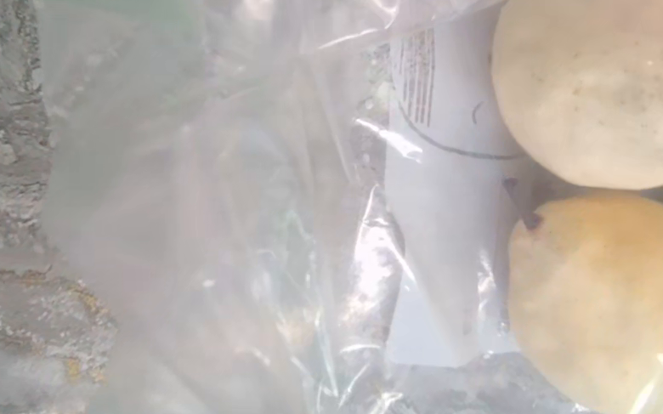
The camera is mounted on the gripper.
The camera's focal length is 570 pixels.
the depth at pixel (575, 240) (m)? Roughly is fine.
Roughly 0.20 m from the viewpoint.
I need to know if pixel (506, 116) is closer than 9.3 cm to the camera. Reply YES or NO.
NO
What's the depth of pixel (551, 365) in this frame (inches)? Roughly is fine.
The depth is 8 in.
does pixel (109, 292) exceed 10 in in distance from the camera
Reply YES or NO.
NO
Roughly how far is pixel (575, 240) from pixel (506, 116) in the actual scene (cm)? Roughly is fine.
Somewhere around 4 cm.
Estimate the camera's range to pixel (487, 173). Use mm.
The camera is 211 mm from pixel (487, 173).
